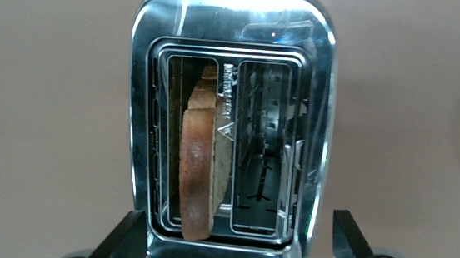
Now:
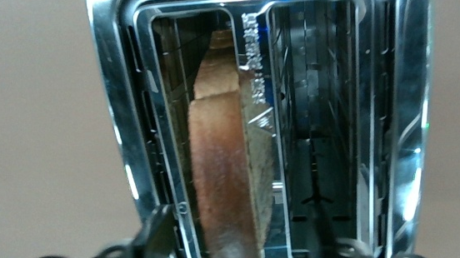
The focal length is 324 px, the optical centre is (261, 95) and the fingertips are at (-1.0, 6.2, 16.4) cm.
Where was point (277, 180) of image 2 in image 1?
[231, 173]
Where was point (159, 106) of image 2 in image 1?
[163, 110]
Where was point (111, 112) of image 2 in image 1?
[130, 110]
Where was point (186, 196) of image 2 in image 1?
[168, 173]
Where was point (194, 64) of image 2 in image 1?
[189, 86]
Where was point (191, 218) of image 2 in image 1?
[168, 190]
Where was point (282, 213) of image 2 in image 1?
[230, 196]
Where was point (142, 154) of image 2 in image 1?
[146, 139]
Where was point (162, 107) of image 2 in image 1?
[165, 111]
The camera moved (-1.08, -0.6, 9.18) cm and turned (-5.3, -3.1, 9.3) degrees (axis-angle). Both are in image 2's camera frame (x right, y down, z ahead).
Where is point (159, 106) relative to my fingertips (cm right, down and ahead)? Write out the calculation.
Match in image 1: (163, 110)
Lens distortion: small
With the camera's turn undone = (163, 110) rotated by (5.3, 3.1, -9.3) degrees = (183, 94)
Disparity in x = 183 - 159 = 24 px
Pixels from centre = 183 - 261 = -78 px
Depth = (focal length * move right - pixels from centre * move ahead) / disparity = (324 * (-1.08) - (-78) * 9.18) / 24 = (-349.92 - (-716.04)) / 24 = 366.12 / 24 = 15.3 cm
Right of the camera = (x - centre x) * depth / focal length = (159 - 261) * 15.3 / 324 = -4.8 cm
Down from the camera = (y - centre y) * depth / focal length = (106 - 95) * 15.3 / 324 = 0.5 cm
From the fingertips = (right, down, depth) - fingertips = (-4.8, 0.5, 15.3) - (-1.0, 6.2, 16.4) = (-3.8, -5.7, -1.1) cm
Is that point where the fingertips would close? no
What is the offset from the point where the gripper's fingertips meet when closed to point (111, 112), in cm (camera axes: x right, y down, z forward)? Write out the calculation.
Match in image 1: (130, 110)
Lens distortion: small
With the camera's turn undone = (130, 110) rotated by (5.3, 3.1, -9.3) degrees = (152, 99)
Disparity in x = 152 - 111 = 41 px
Pixels from centre = 152 - 261 = -109 px
Depth = (focal length * move right - pixels from centre * move ahead) / disparity = (324 * (-1.08) - (-109) * 9.18) / 41 = (-349.92 - (-1000.62)) / 41 = 650.7 / 41 = 15.9 cm
Right of the camera = (x - centre x) * depth / focal length = (111 - 261) * 15.9 / 324 = -7.4 cm
Down from the camera = (y - centre y) * depth / focal length = (112 - 95) * 15.9 / 324 = 0.8 cm
From the fingertips = (right, down, depth) - fingertips = (-7.4, 0.8, 15.9) - (-1.0, 6.2, 16.4) = (-6.4, -5.4, -0.5) cm
Is that point where the fingertips would close? no
